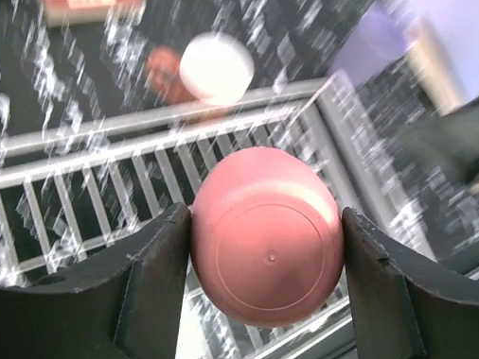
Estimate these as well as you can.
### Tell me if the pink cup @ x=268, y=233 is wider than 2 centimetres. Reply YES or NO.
YES

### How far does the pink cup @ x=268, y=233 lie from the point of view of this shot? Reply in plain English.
Seen from the camera, the pink cup @ x=268, y=233 lies at a depth of 12.2 centimetres.

